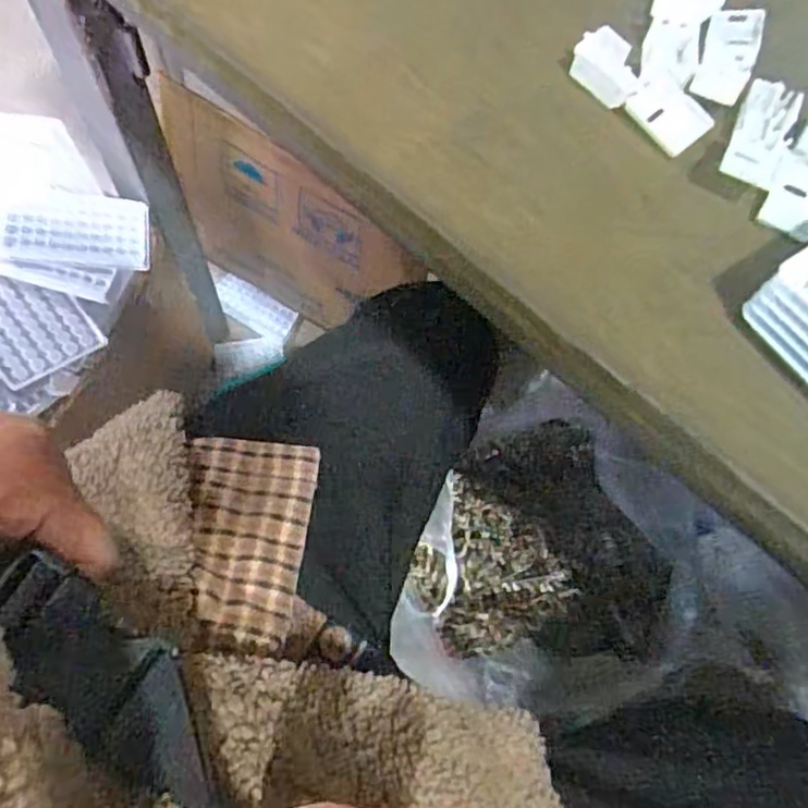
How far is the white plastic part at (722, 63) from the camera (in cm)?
27.0
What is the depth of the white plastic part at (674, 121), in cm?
26.0
